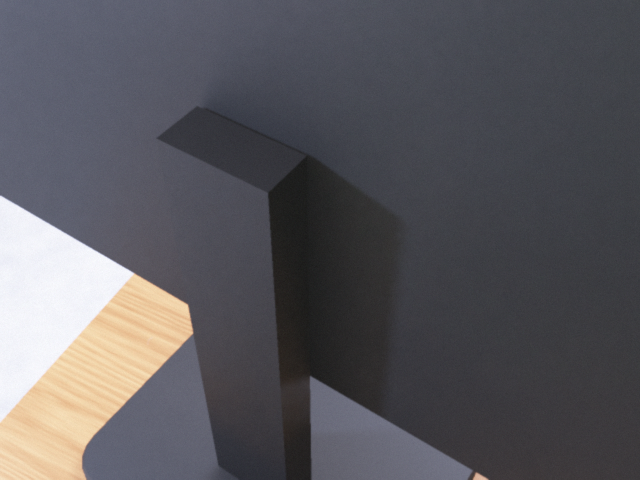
closer to camera: the spot at (320, 330) or the spot at (441, 165)? The spot at (441, 165).
How far into the scene is the spot at (337, 357), counting from the camera (millimetres)? 397 millimetres.
How far does the camera sit from the spot at (546, 58) (millimetres)? 226 millimetres.
